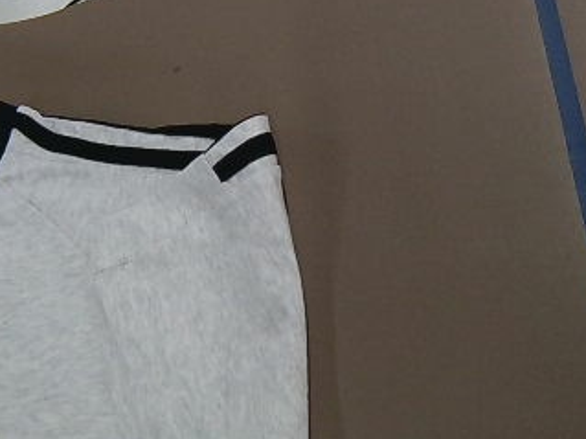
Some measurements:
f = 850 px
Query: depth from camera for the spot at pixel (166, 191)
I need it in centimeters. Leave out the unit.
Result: 47.6
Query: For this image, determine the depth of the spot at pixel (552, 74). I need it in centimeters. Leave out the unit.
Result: 41.7
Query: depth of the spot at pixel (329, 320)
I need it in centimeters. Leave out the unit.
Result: 41.3
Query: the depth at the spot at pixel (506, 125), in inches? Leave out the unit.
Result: 16.4
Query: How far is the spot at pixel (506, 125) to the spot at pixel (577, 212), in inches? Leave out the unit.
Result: 2.3
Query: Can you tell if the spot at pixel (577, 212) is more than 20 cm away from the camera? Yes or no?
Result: Yes
